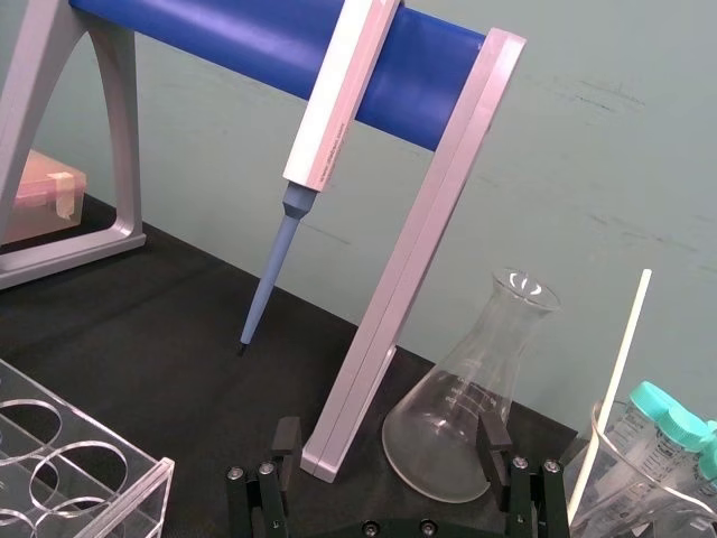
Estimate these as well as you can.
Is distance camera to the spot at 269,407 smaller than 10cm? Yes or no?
no
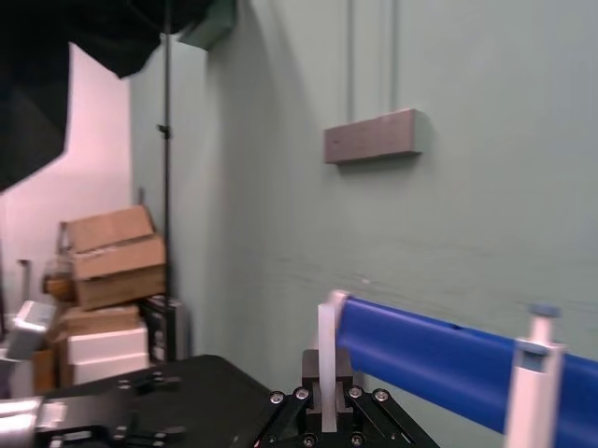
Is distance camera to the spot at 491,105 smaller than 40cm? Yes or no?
no
